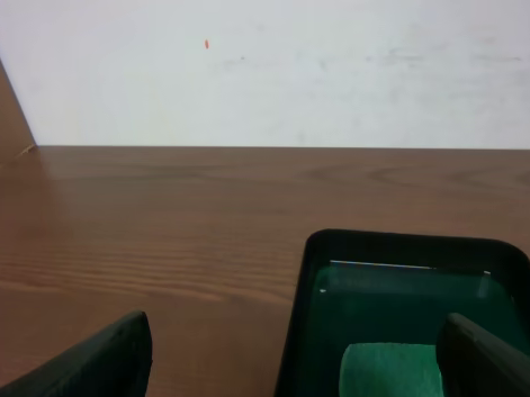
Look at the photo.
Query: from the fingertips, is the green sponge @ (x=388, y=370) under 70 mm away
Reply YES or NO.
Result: NO
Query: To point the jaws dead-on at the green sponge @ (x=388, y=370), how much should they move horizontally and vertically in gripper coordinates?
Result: 59 mm to the right; 121 mm down
